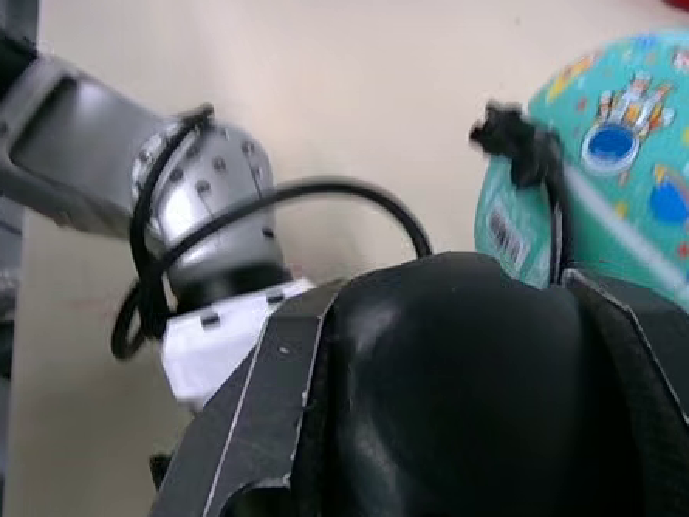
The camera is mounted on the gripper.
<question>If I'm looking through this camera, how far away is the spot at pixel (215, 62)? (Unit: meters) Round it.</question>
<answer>0.47m</answer>
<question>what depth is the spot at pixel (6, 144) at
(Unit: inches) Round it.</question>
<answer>10in</answer>
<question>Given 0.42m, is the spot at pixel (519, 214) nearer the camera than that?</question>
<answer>yes</answer>
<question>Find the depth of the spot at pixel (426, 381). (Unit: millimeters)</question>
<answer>69mm</answer>
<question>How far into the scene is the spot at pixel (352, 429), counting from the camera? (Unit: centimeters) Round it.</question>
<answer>7cm</answer>
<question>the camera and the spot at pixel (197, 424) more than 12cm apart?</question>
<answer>no</answer>
